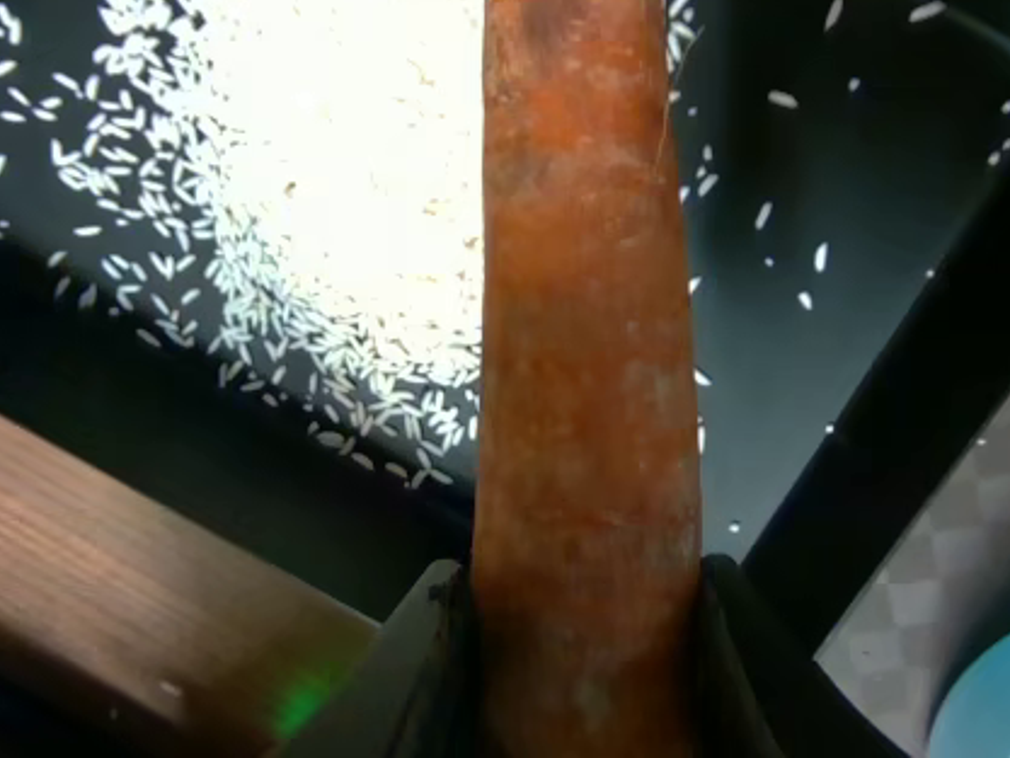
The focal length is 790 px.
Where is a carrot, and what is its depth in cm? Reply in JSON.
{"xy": [587, 555], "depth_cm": 8.0}
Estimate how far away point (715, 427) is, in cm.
19.7
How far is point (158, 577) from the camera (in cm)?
23.1
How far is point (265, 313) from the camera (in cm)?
20.6
